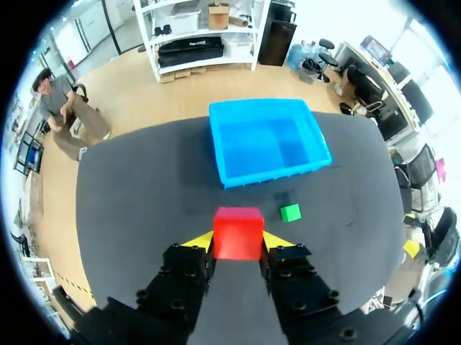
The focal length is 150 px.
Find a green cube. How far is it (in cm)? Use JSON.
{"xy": [289, 211], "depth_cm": 27.2}
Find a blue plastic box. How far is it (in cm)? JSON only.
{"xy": [268, 172], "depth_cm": 24.4}
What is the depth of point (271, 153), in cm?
33.4
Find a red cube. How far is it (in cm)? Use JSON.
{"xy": [238, 231], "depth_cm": 9.3}
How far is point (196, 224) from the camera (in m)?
0.277
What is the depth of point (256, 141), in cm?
33.8
